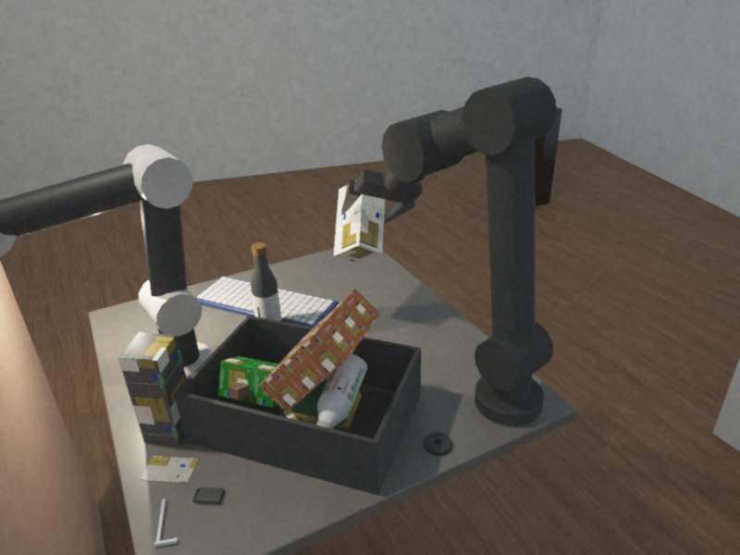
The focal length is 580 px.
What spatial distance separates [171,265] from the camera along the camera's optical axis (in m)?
1.117

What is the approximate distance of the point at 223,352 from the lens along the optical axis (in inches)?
45.23

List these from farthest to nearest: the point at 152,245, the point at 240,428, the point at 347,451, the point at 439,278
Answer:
1. the point at 439,278
2. the point at 152,245
3. the point at 240,428
4. the point at 347,451

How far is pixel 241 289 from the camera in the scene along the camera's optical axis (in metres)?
1.535

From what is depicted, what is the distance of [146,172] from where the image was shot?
100.4 centimetres

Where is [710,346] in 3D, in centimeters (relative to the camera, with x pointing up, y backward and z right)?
(-28.5, -240.8, 141.1)

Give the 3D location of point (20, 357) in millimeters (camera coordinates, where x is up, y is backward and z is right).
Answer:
(-174, -1264, -758)

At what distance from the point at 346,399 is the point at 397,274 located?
65.8 centimetres

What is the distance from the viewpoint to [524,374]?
1.035 m

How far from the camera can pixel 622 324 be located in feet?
8.411

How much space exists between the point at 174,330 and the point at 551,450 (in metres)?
1.357

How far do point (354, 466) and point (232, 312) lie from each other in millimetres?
642

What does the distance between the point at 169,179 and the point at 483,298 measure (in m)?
1.983

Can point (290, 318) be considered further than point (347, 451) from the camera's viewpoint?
Yes

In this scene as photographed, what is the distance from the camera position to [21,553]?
0.851 metres

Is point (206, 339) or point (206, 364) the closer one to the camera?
point (206, 364)

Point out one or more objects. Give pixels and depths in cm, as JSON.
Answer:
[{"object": "box", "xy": [321, 351], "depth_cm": 93.2}, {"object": "keyboard", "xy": [241, 302], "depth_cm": 147.6}, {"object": "bottle", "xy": [340, 391], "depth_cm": 100.2}, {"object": "plug", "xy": [208, 496], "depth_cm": 96.8}]

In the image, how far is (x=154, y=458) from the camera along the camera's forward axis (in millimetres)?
1055
